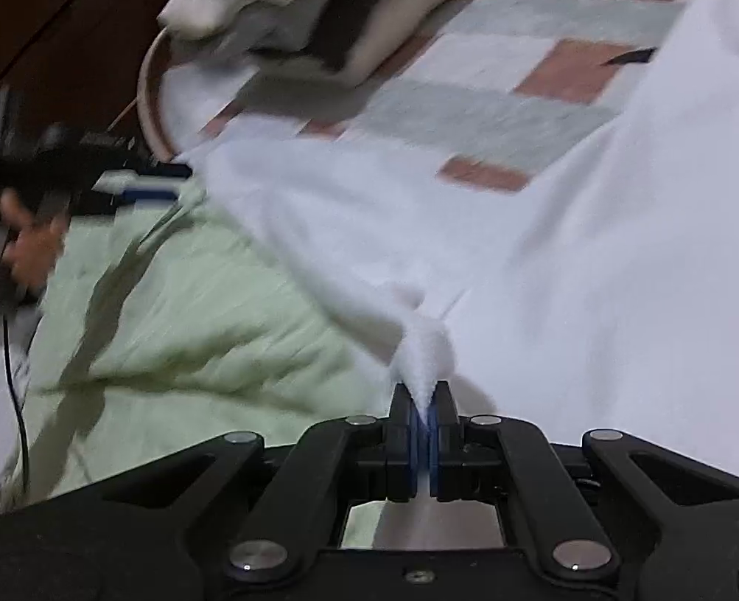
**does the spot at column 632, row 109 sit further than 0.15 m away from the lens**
yes

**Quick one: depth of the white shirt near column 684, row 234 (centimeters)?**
20.6 cm

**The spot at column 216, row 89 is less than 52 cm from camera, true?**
no

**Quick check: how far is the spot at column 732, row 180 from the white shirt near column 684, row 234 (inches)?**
1.5 in

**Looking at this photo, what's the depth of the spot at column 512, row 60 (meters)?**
0.374 m

